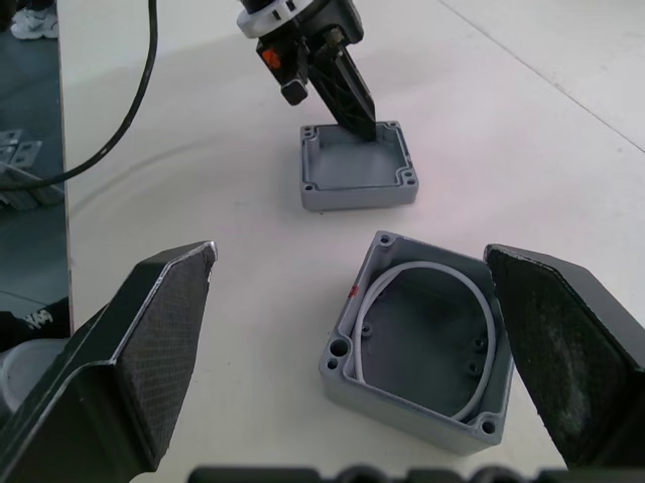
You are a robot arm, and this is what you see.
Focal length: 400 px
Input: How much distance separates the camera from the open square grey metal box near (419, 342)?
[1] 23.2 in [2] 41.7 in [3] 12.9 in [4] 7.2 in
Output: [4]
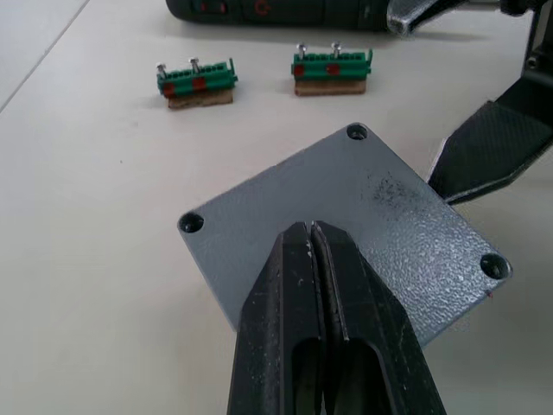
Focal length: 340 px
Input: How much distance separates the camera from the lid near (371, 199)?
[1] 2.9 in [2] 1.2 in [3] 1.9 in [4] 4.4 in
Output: [4]
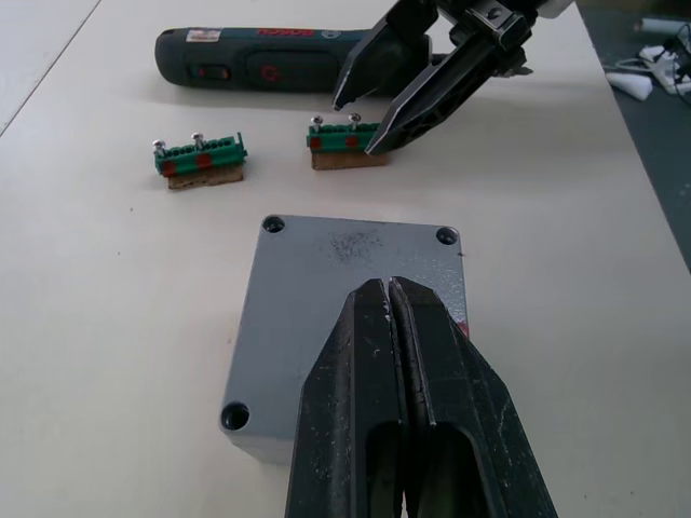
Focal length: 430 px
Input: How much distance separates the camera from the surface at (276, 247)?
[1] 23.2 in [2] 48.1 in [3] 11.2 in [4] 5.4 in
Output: [4]
